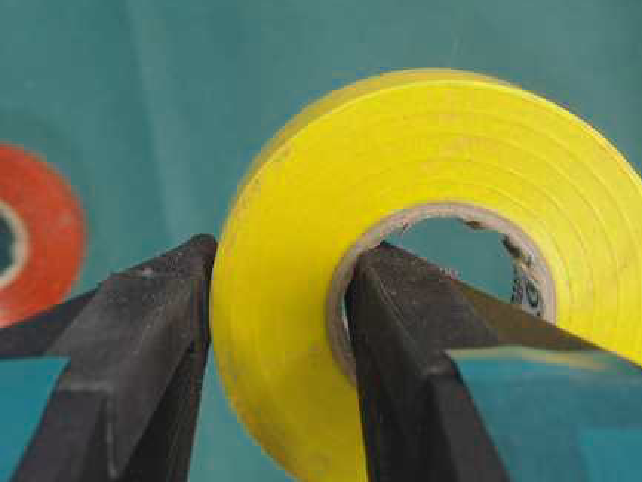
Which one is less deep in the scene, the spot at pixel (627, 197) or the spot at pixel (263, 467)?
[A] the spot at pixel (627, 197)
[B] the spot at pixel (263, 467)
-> A
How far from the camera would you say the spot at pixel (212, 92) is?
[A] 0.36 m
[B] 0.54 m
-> A
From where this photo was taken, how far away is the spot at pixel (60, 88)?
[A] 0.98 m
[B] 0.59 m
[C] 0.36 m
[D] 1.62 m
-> C
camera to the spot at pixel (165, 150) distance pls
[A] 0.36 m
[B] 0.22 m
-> A
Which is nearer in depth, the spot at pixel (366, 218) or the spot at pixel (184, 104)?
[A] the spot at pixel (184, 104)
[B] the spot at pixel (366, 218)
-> B
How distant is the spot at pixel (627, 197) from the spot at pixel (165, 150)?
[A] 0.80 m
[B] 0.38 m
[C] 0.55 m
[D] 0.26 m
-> D
